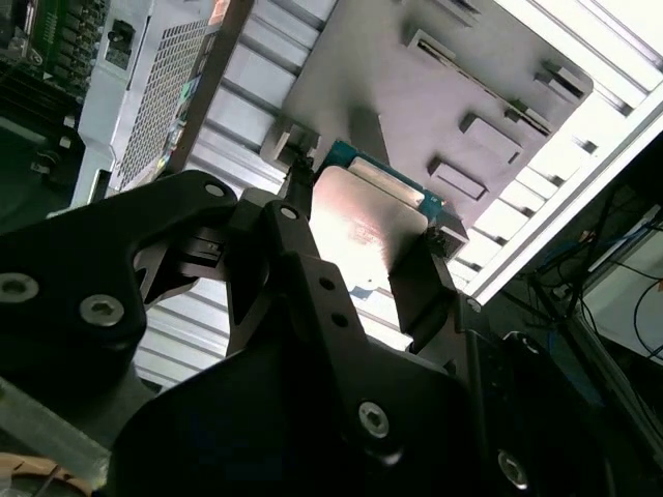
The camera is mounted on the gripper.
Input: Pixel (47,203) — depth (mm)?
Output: 307 millimeters
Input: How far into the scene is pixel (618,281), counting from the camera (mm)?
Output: 1323 millimeters
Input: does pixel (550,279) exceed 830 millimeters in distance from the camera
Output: yes
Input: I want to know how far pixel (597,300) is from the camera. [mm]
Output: 1371 millimeters
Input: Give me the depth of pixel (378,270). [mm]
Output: 159 millimeters
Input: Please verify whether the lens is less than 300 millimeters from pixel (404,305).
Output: yes
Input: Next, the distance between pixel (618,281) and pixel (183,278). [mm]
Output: 1567 millimeters
